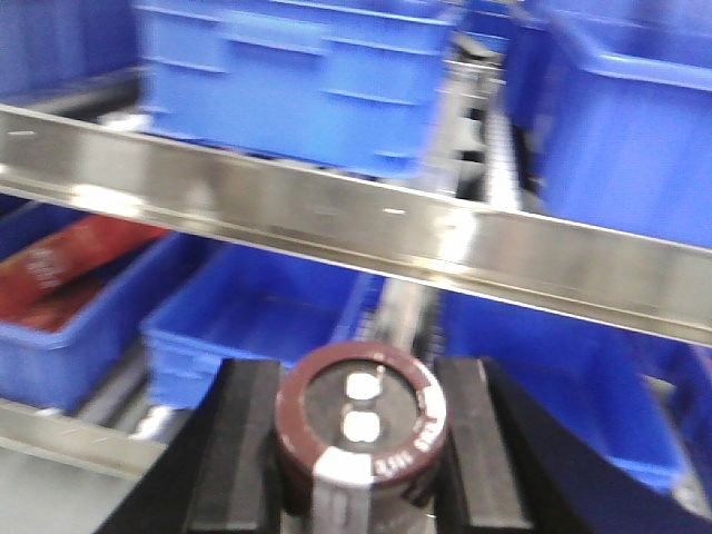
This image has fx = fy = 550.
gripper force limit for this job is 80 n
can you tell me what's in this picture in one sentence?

a dark gripper holds a shiny, round-ended brownish-red object in front of a metal rack with blue plastic bins on it.

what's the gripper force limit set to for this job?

80 n

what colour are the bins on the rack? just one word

blue

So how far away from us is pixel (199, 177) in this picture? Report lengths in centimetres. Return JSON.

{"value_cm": 55.8}

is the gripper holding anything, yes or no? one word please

yes

